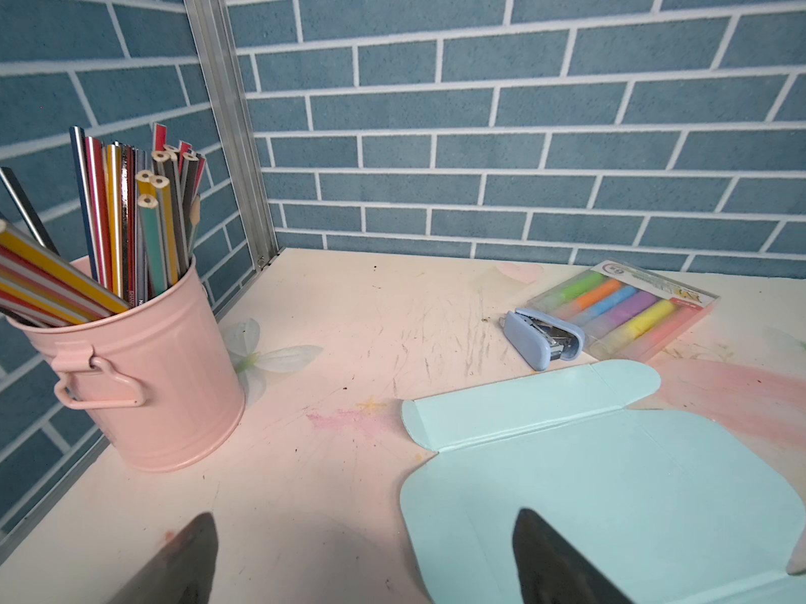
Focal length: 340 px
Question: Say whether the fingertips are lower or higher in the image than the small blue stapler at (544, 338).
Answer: Lower

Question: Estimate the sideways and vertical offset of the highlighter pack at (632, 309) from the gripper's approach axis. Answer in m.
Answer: Right: 0.254 m, down: 0.037 m

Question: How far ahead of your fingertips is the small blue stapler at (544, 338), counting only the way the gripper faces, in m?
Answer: 0.180 m

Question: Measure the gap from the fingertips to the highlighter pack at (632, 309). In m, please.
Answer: 0.341 m

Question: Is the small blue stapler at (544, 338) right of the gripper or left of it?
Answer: Right

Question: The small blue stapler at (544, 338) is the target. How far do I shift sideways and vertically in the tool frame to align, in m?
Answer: Right: 0.151 m, down: 0.042 m

